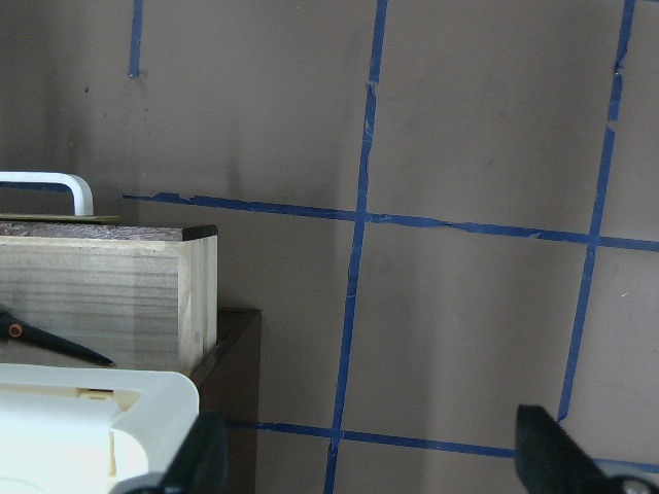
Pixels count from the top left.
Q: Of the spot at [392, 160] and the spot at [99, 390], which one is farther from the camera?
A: the spot at [392, 160]
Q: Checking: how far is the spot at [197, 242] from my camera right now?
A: 34.0cm
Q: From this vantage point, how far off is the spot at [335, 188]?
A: 49.1cm
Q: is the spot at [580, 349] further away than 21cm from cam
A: yes
